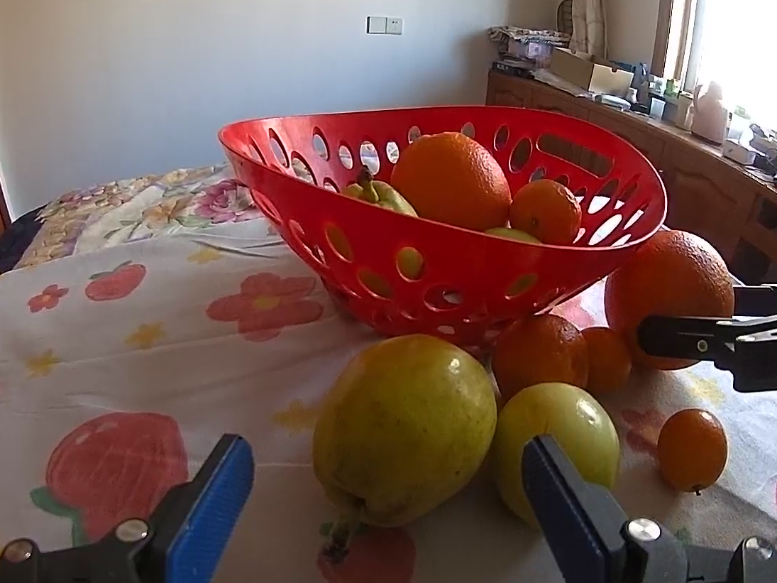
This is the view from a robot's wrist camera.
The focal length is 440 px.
So how far away from us is the red perforated basket at (465, 275) in this picture?
Around 146 millimeters

Let's figure out how wide the large yellow-green pear at (404, 427) is.
Around 63 millimeters

Which lies at the greater depth: the wooden sideboard at (713, 175) or the large yellow-green pear at (404, 427)?
The wooden sideboard

Please estimate how far the wooden sideboard at (713, 175) lies from the red perforated basket at (465, 275).
Around 1374 millimeters

How far is the small tangerine at (693, 449) from where the picture was taken?
Around 145 millimeters

